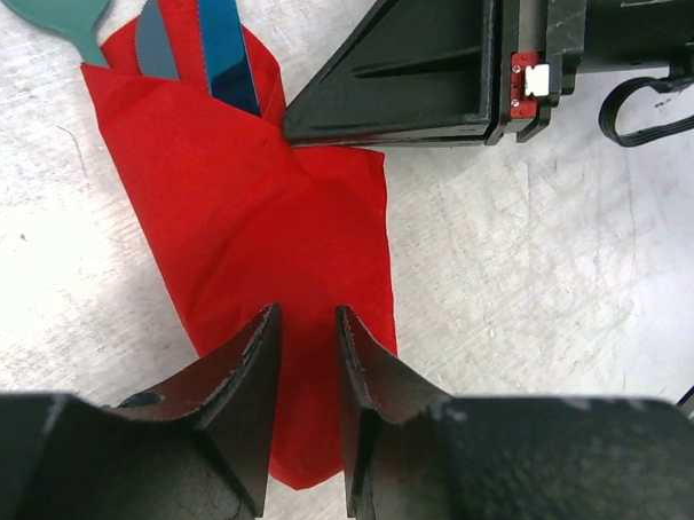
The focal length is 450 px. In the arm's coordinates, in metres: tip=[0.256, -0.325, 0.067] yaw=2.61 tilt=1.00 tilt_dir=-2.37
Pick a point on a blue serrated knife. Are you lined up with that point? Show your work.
Blue serrated knife: pixel (221, 33)
Where the gripper would land if lowered vertically: (291, 310)
Offset right in the image ≈ -0.026 m
Offset up in the image ≈ 0.113 m
Image right, in the arm's axes = (cos(yaw), sin(yaw)) = (cos(2.61), sin(2.61)) = (-0.862, 0.507)
Image up, in the arm's axes = (-sin(yaw), cos(yaw)) = (-0.507, -0.862)
Move = offset right × image right + offset up × image up = -0.026 × (-0.862, 0.507) + 0.113 × (-0.507, -0.862) = (-0.035, -0.111) m
New position = tip + move = (0.256, -0.325) + (-0.035, -0.111) = (0.221, -0.436) m
Length of the move = √((-0.035)² + (-0.111)²) = 0.116 m
Lined up (within 0.02 m)? 0.116 ≥ 0.02, so no
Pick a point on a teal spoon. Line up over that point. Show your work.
Teal spoon: pixel (69, 9)
Where the gripper would land if lowered vertically: (291, 310)
Offset right in the image ≈ -0.081 m
Offset up in the image ≈ 0.109 m
Image right, in the arm's axes = (cos(yaw), sin(yaw)) = (cos(2.61), sin(2.61)) = (-0.862, 0.507)
Image up, in the arm's axes = (-sin(yaw), cos(yaw)) = (-0.507, -0.862)
Move = offset right × image right + offset up × image up = -0.081 × (-0.862, 0.507) + 0.109 × (-0.507, -0.862) = (0.015, -0.135) m
New position = tip + move = (0.256, -0.325) + (0.015, -0.135) = (0.271, -0.460) m
Length of the move = √(0.015² + (-0.135)²) = 0.136 m
Lined up to begin with (within 0.02 m)? 0.136 ≥ 0.02, so no
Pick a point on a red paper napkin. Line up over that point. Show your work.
Red paper napkin: pixel (254, 222)
Where the gripper would land if lowered vertically: (291, 310)
Offset right in the image ≈ -0.013 m
Offset up in the image ≈ 0.033 m
Image right, in the arm's axes = (cos(yaw), sin(yaw)) = (cos(2.61), sin(2.61)) = (-0.862, 0.507)
Image up, in the arm's axes = (-sin(yaw), cos(yaw)) = (-0.507, -0.862)
Move = offset right × image right + offset up × image up = -0.013 × (-0.862, 0.507) + 0.033 × (-0.507, -0.862) = (-0.006, -0.035) m
New position = tip + move = (0.256, -0.325) + (-0.006, -0.035) = (0.250, -0.360) m
Length of the move = √((-0.006)² + (-0.035)²) = 0.036 m
Lined up to begin with (within 0.02 m)? 0.036 ≥ 0.02, so no
